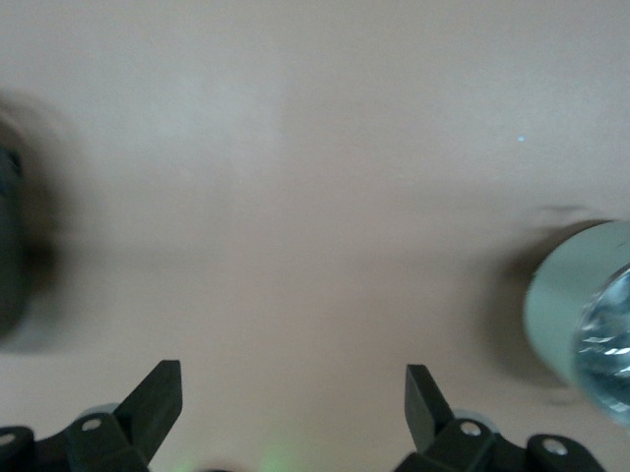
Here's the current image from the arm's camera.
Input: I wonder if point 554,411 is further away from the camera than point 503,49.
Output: yes
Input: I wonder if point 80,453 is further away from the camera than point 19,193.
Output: no
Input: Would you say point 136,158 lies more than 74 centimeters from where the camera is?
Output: no
